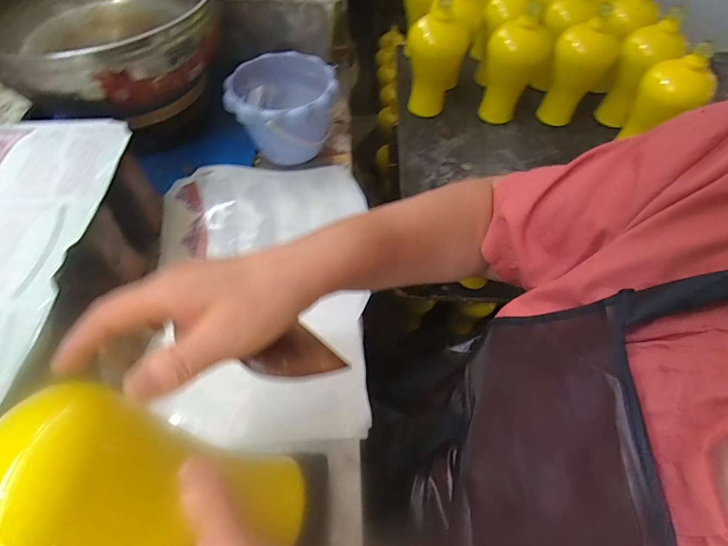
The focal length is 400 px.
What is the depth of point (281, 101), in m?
0.558
